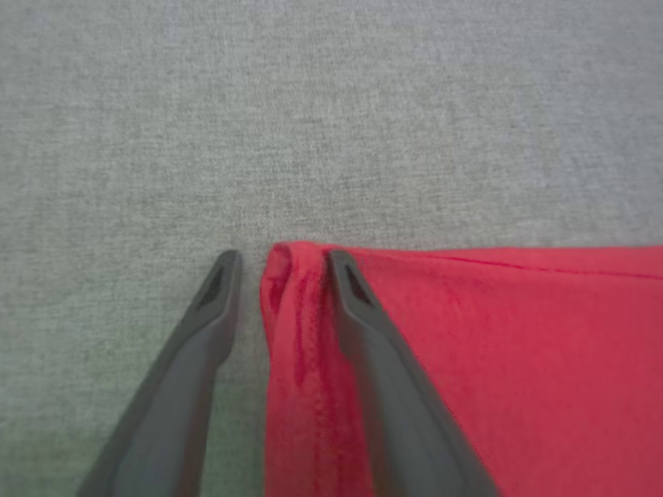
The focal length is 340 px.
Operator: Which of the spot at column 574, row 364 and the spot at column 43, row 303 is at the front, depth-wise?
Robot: the spot at column 43, row 303
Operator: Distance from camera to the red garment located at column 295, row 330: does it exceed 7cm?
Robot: yes
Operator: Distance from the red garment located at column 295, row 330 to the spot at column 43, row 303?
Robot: 7.0cm
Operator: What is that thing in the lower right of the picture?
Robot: A piece of red fabric
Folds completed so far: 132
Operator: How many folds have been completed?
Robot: So far, 132 folds have been completed.
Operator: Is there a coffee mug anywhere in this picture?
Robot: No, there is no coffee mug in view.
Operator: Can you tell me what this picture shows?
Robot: Two dark gripper fingers are positioned on either side of the folded corner of a red cloth lying on a gray, textured surface.
